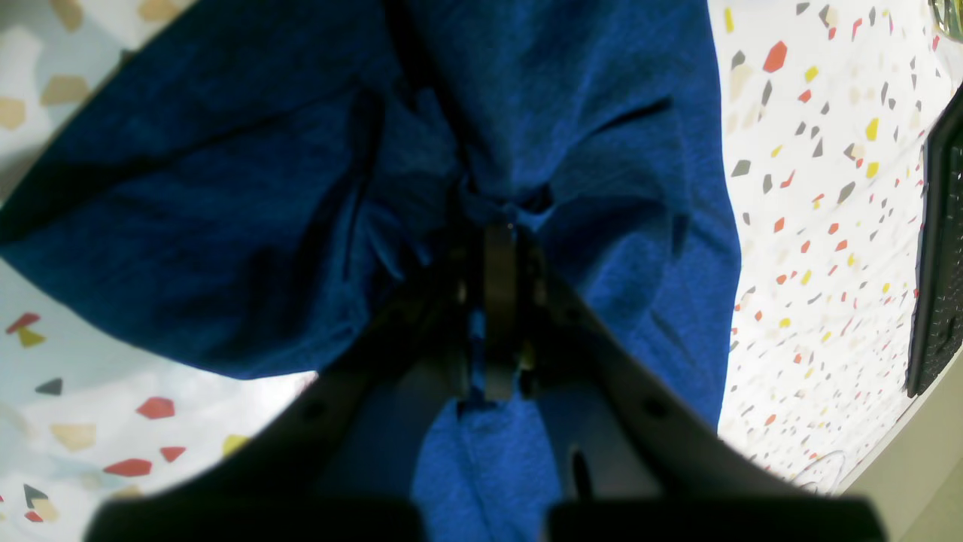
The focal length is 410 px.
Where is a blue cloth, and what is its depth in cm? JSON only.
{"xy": [316, 130], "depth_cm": 11.3}
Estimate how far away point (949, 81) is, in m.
0.242
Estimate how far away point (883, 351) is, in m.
0.402
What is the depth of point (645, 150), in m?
0.142
